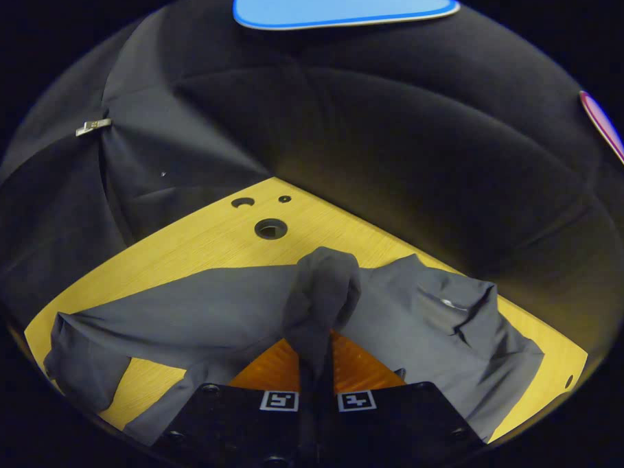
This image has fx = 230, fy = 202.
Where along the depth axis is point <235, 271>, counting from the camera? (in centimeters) 27.3 cm
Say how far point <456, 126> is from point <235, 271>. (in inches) 12.6 in
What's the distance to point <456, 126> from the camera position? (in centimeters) 15.8 cm
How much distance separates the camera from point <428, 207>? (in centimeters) 26.5 cm
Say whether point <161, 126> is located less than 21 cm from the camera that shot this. No
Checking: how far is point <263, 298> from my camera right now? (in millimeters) 243 mm
